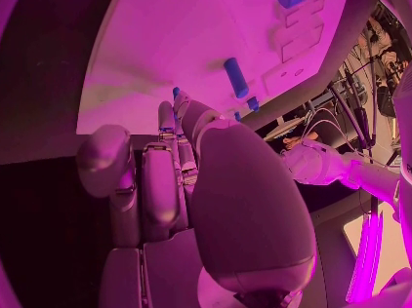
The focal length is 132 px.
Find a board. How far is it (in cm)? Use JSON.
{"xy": [176, 44], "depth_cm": 11.0}
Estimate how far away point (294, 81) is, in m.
0.282
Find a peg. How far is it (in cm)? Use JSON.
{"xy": [238, 76], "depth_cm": 13.7}
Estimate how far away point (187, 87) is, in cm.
18.1
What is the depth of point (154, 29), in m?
0.088
